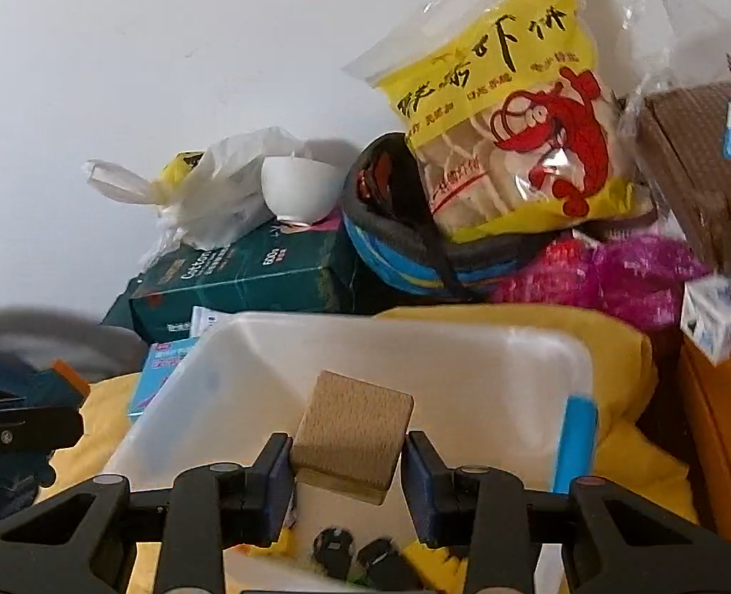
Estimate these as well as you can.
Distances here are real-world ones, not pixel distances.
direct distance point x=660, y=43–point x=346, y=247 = 38.5 cm
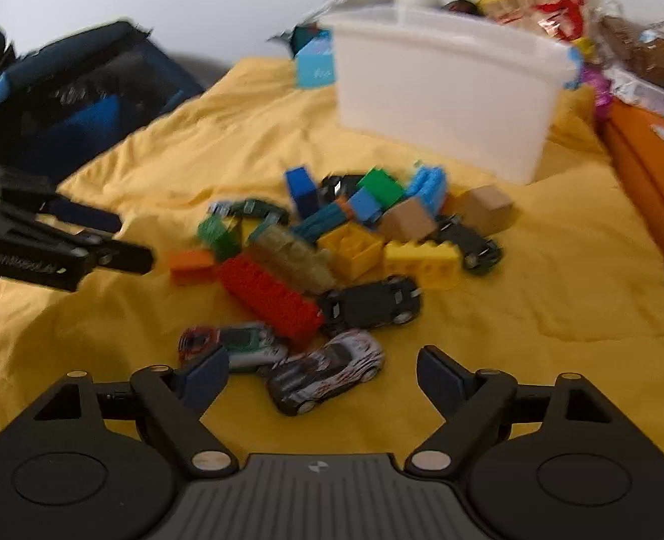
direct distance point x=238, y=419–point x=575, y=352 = 20.1 cm
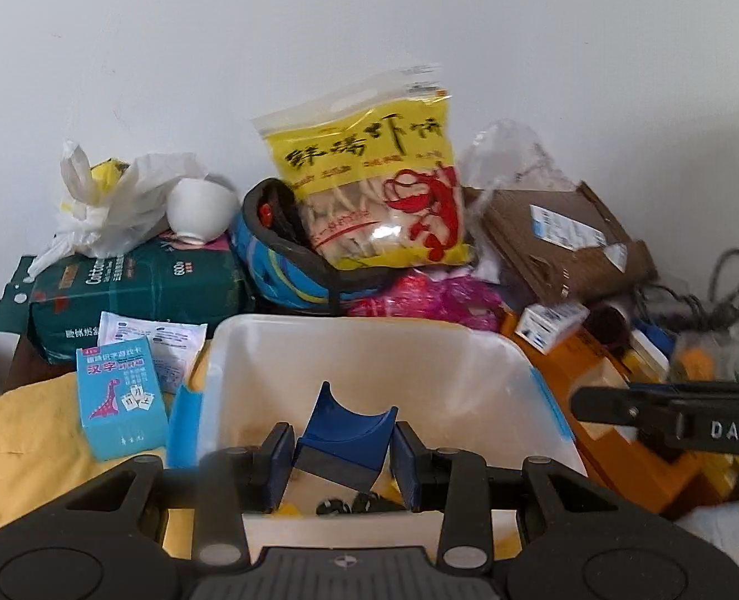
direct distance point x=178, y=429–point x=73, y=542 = 22.5 cm
